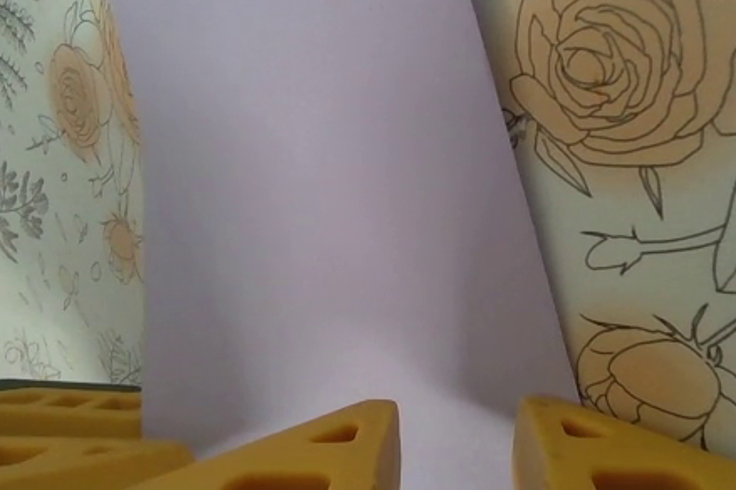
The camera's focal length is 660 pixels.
- the paper at (342, 250) offset from gripper (L/R): Left 0.019 metres.
- forward fingertip travel left to the paper at (342, 250): 0.025 metres.
